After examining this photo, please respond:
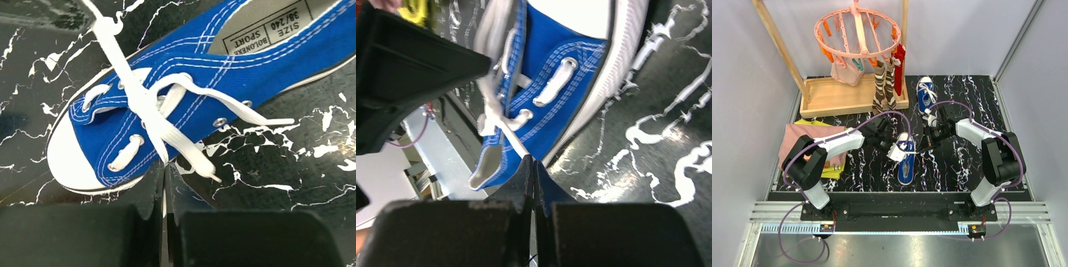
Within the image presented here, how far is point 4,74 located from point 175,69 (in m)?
0.234

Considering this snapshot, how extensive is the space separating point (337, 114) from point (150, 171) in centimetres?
12.6

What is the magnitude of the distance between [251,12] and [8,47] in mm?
243

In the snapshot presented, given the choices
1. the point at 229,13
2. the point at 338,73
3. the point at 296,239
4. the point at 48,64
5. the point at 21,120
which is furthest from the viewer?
the point at 21,120

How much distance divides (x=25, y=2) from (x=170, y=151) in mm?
103

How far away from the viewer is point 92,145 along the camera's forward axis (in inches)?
6.86

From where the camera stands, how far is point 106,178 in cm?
17.9

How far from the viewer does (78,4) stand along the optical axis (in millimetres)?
113

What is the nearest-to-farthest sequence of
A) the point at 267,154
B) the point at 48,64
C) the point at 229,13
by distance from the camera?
the point at 229,13 < the point at 267,154 < the point at 48,64

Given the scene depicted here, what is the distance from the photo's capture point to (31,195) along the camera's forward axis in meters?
0.272

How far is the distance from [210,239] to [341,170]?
0.157m

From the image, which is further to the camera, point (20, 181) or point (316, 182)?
point (20, 181)

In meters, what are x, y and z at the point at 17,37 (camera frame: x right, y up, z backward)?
(-0.164, 0.098, -0.241)

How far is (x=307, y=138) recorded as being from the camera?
166 mm

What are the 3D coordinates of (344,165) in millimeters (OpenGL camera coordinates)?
(109, -21, -161)

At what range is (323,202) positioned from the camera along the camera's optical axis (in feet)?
0.555

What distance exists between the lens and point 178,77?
118 millimetres

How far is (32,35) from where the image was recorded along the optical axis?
0.234 metres

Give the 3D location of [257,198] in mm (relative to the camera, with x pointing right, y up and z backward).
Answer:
(59, -49, -184)

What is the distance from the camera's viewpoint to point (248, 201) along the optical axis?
0.187 meters

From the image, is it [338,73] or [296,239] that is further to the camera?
[338,73]

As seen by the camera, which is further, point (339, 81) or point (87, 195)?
point (87, 195)

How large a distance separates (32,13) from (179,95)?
7.8cm
